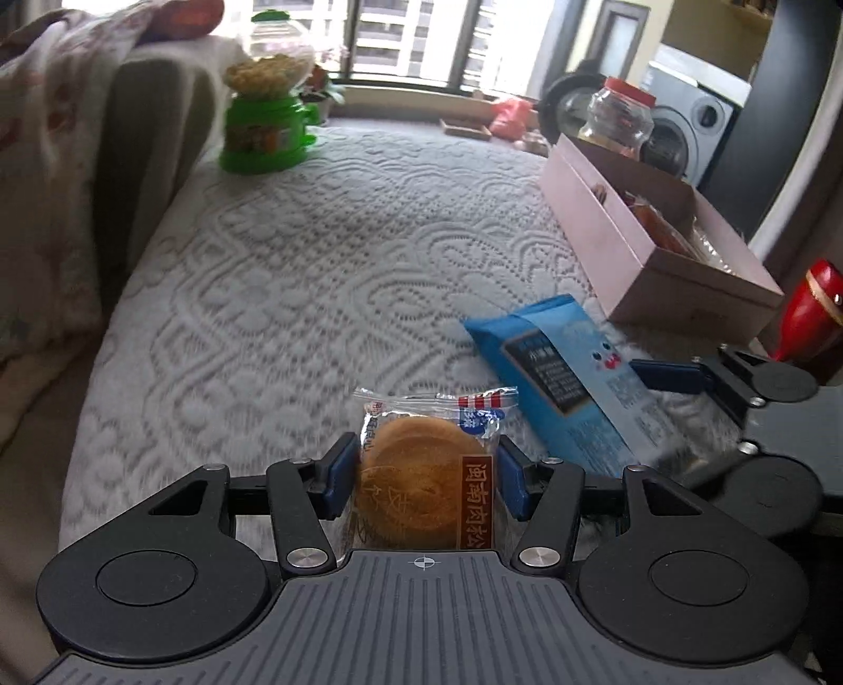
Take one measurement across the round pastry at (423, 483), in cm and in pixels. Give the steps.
Real size ≈ 3.2 cm
Edges: (360, 466), (460, 493)
Size in the image = √((460 - 360)² + (493 - 466)²) = 104 px
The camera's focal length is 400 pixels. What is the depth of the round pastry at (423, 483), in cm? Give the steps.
Distance = focal length · real size / size in the image = 400 · 3.2 / 104 = 12.3 cm
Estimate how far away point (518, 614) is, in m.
0.048
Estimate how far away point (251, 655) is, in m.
0.037
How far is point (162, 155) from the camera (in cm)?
24.8
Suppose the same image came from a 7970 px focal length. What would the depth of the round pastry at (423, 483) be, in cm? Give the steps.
Distance = focal length · real size / size in the image = 7970 · 3.2 / 104 = 245.2 cm
